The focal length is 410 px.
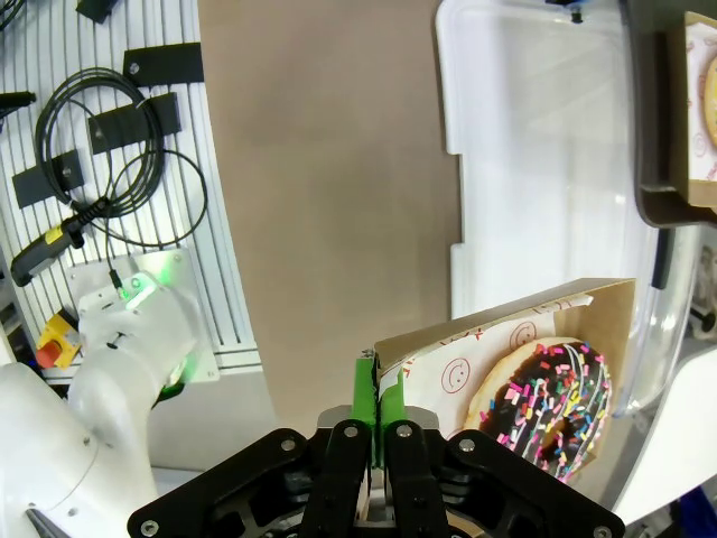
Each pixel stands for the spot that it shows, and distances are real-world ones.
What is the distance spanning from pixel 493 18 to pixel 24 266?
0.777m

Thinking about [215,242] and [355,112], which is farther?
[215,242]

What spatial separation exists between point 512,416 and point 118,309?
54.6 cm

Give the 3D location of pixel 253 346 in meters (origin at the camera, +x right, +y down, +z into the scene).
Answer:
(-0.178, 0.115, 0.665)

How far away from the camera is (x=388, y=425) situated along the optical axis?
0.109 metres

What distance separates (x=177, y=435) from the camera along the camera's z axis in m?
1.406

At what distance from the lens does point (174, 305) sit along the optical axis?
0.590 m

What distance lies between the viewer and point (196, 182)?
0.553 m

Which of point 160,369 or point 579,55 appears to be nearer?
point 579,55

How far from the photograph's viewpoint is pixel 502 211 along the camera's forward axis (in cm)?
44.9

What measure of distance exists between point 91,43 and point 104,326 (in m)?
0.431

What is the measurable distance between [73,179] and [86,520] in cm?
49.0

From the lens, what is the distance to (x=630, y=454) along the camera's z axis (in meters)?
0.731

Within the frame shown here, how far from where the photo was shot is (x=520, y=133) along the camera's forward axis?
1.366ft

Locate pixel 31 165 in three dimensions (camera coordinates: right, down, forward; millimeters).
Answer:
(-539, -186, 495)

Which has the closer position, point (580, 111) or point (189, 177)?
point (580, 111)

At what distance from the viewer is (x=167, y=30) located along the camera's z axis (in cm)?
45.9
